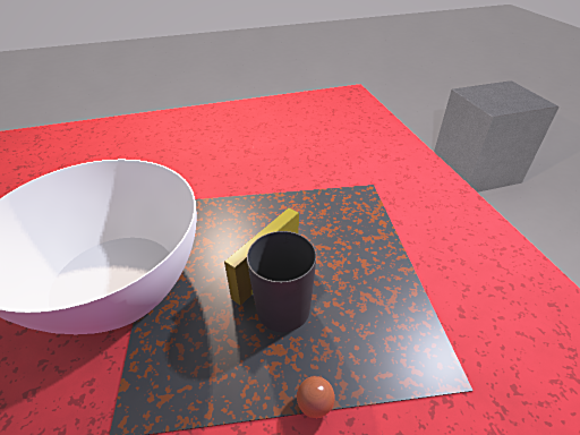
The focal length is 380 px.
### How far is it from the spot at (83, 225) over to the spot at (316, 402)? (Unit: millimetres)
About 399 mm

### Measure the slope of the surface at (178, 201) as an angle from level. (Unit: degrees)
About 71°

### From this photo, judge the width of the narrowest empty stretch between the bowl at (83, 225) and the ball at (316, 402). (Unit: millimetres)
About 174 mm

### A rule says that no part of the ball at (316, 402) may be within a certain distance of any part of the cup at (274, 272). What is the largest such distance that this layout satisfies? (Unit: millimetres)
About 68 mm

